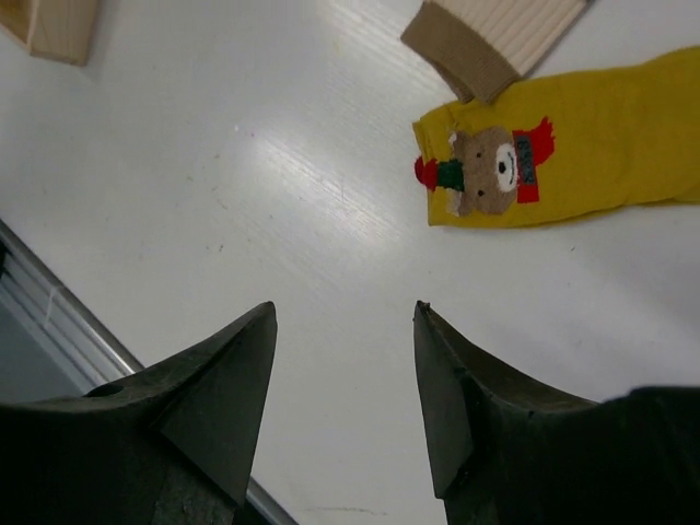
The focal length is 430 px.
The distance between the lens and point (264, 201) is 0.352 m.
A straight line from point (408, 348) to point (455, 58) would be 0.197 m long.
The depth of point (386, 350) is 0.326 m.
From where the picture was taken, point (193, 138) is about 0.373 m away.
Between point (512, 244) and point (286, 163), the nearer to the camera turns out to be point (512, 244).
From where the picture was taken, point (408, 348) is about 0.318 m away.
